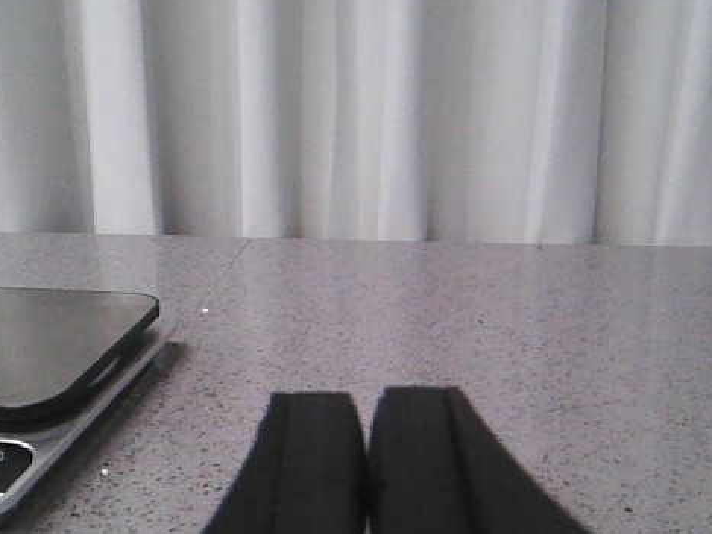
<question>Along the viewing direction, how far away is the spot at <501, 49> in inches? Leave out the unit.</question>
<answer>27.5</answer>
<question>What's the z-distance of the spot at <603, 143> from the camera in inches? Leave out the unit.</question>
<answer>28.5</answer>
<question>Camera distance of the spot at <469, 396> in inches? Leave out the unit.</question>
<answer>16.5</answer>
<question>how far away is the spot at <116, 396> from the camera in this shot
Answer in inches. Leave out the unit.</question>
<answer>15.9</answer>
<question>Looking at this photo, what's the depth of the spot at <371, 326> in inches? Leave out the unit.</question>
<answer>20.3</answer>
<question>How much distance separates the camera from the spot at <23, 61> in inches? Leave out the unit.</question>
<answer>28.2</answer>
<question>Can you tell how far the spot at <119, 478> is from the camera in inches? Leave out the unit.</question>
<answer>13.3</answer>
